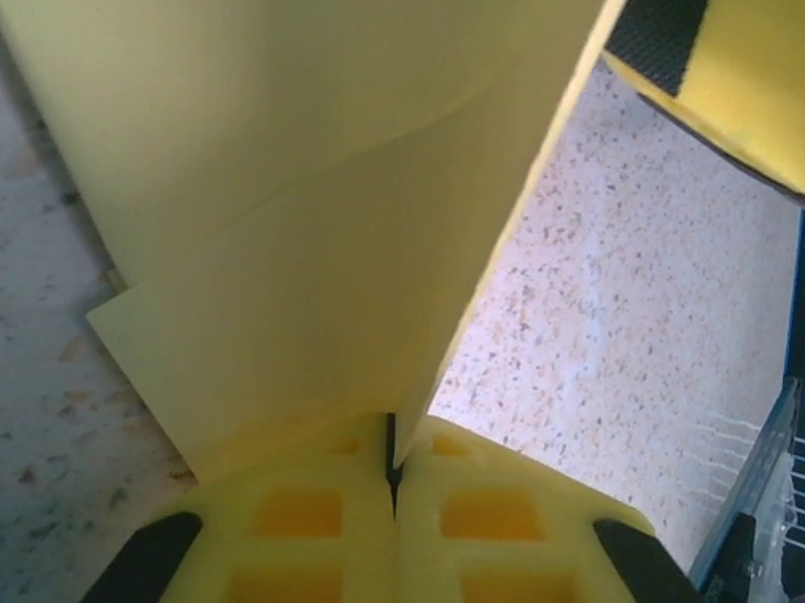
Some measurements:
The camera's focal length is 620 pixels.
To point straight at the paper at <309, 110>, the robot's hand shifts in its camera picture up.
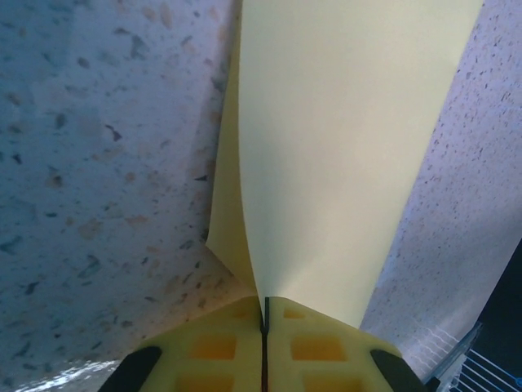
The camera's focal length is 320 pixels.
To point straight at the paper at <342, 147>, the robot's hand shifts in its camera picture up.
